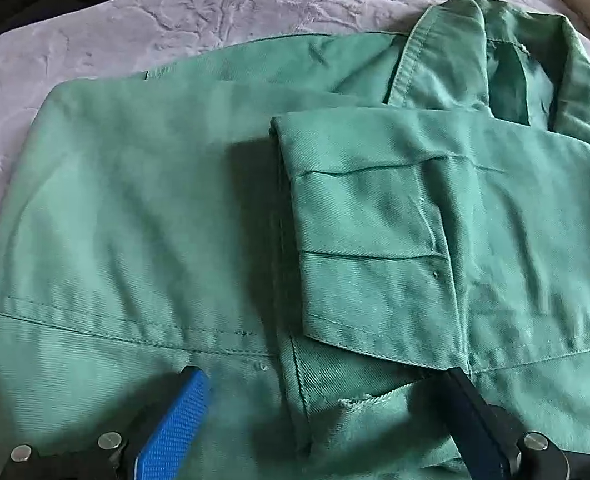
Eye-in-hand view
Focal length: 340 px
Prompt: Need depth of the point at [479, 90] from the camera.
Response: 6.4 inches

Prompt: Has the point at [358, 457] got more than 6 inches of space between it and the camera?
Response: no

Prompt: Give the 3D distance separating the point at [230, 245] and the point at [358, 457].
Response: 3.5 inches

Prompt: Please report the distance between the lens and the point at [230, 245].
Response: 5.0 inches

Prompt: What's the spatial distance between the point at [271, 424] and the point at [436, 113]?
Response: 5.8 inches

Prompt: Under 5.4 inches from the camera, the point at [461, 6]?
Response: no

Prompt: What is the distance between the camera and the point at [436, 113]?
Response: 5.6 inches

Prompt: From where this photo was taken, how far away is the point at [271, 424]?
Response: 4.3 inches

